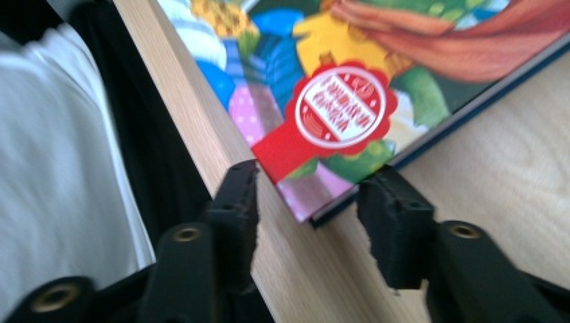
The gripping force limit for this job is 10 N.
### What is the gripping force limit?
The gripping force limit is 10 N.

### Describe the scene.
A dark two-fingered gripper is at the corner of a colorful illustrated book on a light wooden surface. The cover has a red scalloped badge with white in its center. Blurry white and black fabric is visible on the left.

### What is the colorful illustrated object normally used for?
Reading, most likely

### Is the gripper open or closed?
Partly open

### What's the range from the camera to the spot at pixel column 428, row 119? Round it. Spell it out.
Ten centimetres

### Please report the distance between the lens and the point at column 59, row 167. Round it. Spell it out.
Twenty centimetres

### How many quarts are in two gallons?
There are 8 quarts in two gallons.

